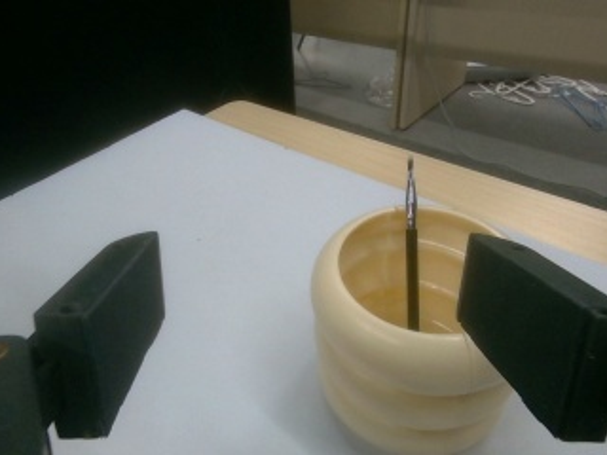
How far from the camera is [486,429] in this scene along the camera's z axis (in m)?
0.209

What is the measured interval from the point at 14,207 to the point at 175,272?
0.232 meters

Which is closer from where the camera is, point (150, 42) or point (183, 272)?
point (183, 272)

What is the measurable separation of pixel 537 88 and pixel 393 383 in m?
2.361

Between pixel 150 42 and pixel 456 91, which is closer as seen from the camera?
pixel 150 42

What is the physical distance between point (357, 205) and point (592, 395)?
1.049 ft

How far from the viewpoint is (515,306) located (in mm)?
85

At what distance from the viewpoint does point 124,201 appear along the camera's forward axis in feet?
1.370

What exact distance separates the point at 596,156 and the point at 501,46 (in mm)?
570

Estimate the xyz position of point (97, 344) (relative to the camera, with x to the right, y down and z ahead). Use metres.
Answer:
(-0.033, 0.019, 0.064)

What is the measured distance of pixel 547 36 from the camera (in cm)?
138.7

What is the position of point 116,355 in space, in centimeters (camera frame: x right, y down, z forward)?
(-3.3, 2.3, 7.0)

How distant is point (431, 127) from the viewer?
6.135ft

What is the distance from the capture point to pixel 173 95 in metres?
1.052

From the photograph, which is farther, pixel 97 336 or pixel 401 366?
pixel 401 366

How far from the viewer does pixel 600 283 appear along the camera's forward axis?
1.006 feet

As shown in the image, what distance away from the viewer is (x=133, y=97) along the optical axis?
0.936 meters
